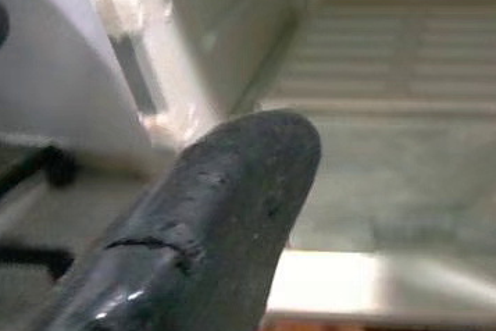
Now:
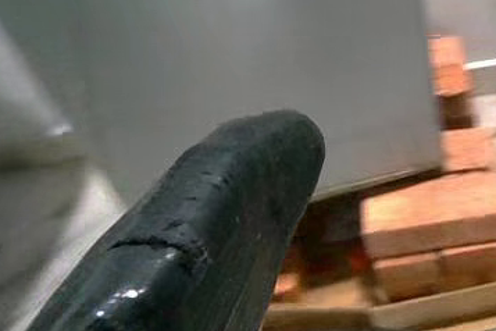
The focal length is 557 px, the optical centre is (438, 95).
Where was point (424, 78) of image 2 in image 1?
out of view
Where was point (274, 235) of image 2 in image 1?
on the gripper
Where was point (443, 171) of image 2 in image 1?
out of view
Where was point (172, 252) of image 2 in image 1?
on the gripper
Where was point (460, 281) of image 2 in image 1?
out of view
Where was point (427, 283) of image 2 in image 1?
out of view
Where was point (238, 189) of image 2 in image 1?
on the gripper
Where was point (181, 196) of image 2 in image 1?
on the gripper
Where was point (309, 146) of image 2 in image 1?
on the gripper
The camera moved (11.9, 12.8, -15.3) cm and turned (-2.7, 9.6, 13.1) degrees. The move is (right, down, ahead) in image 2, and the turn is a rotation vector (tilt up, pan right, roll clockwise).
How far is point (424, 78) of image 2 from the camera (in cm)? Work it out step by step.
Same point in image 1: out of view, so can't triangulate
Depth ≈ 72.8 cm
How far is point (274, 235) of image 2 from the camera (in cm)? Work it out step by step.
Same point in image 1: it moves with the camera, so can't triangulate
Depth ≈ 8.3 cm
